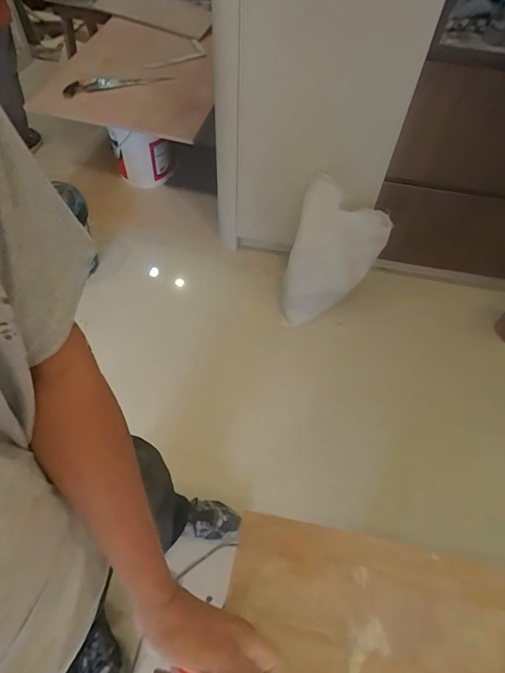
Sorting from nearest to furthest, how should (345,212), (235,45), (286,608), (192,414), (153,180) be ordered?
(286,608) → (235,45) → (345,212) → (192,414) → (153,180)

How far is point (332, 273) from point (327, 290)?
6.6cm

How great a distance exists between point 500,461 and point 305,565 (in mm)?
1788

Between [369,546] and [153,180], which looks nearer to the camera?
[369,546]

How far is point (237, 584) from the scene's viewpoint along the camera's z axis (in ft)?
1.663

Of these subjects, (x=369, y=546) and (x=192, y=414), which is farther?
(x=192, y=414)

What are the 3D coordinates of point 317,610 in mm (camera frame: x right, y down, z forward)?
(77, 327, 488)

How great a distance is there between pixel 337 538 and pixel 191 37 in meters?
2.342

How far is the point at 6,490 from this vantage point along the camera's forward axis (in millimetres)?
309

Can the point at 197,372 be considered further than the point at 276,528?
Yes

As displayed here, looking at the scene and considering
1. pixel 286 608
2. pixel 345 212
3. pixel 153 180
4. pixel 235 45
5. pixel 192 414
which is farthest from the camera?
pixel 153 180

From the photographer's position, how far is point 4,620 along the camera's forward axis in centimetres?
30.3

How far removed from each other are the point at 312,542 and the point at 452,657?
19.3 centimetres

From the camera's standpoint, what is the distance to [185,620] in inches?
14.50

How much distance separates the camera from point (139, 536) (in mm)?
378

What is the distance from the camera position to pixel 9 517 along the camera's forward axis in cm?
30.8

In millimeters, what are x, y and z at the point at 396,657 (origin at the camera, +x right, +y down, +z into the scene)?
(163, 365, 465)

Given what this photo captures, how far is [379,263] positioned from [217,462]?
3.665 ft

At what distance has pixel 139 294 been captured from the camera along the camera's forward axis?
7.356 ft

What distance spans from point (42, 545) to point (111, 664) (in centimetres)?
91.4

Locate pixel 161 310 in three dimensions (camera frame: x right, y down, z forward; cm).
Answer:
(-48.7, -13.9, 218.6)

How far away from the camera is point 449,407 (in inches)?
75.26

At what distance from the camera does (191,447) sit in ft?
5.550
